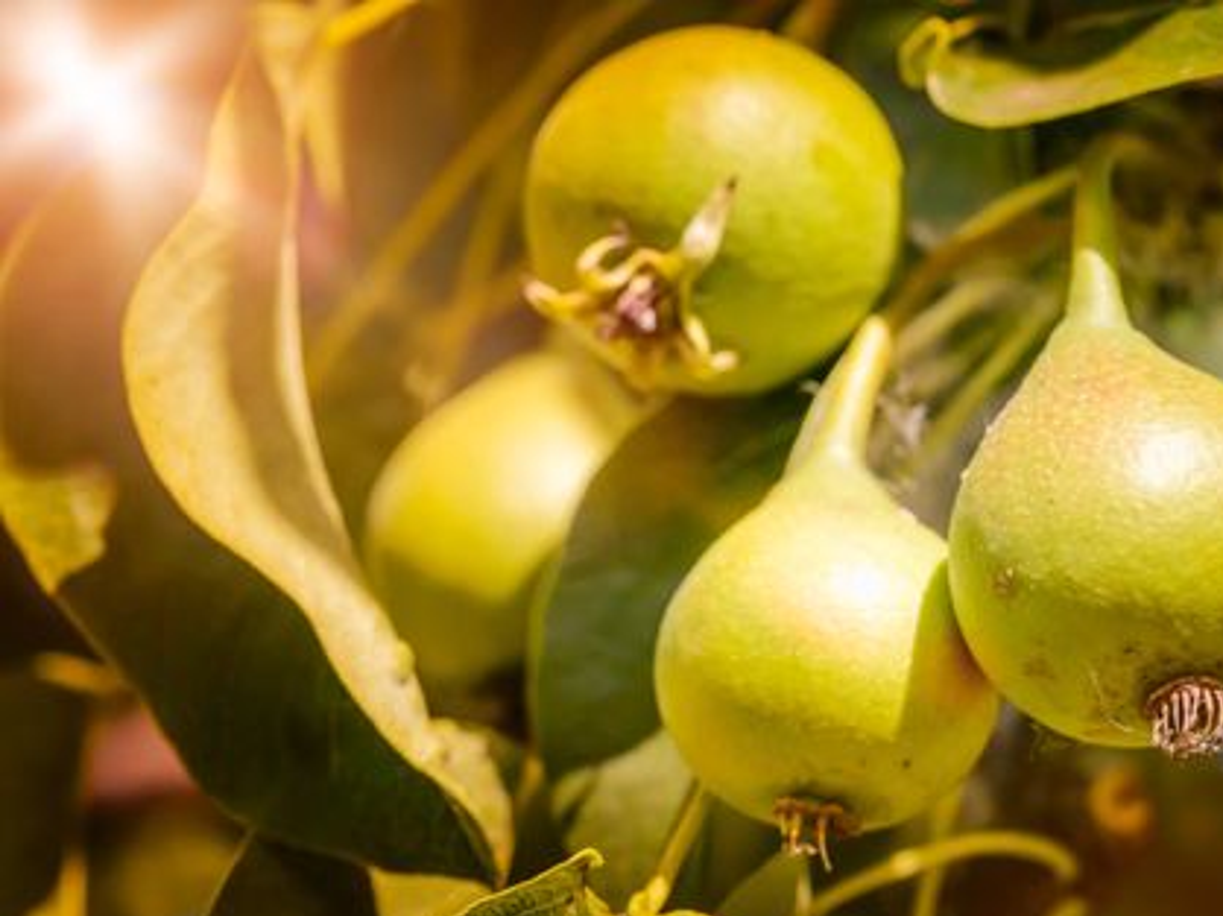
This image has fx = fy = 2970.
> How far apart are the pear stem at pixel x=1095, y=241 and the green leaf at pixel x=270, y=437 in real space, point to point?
7.2 cm.
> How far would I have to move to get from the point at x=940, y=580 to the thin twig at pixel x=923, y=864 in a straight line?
7.5 cm.
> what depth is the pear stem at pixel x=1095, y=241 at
24.7 cm.
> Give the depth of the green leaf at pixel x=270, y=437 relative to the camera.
25.6 cm.
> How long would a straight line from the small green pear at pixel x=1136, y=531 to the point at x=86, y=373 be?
12.5 cm.
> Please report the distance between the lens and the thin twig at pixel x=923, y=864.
29.8 cm.
